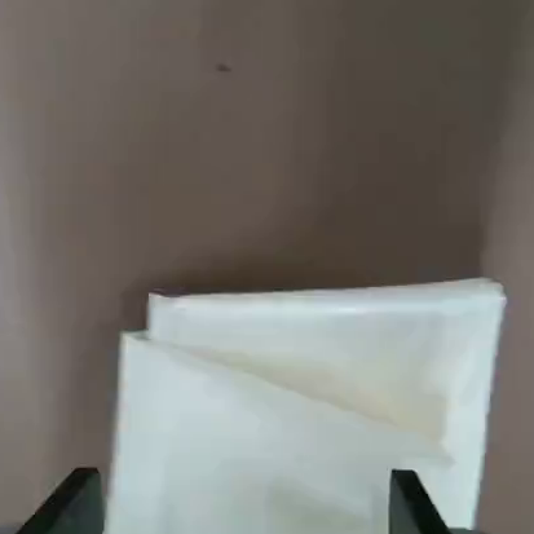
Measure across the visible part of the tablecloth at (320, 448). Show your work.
Actual size: about 15.7 cm
Edges: (114, 448), (485, 448)
Apparent size = 485 - 114 = 371 px
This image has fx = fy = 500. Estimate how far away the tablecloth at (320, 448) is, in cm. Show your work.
Depth = focal length * actual size / apparent size = 500 * 15.7 / 371 = 21.2 cm
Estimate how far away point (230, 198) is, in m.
0.24
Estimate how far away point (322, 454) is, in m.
0.21
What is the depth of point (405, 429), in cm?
21.3
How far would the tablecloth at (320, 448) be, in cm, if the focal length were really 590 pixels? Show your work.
Depth = focal length * actual size / apparent size = 590 * 15.7 / 371 = 25.0 cm
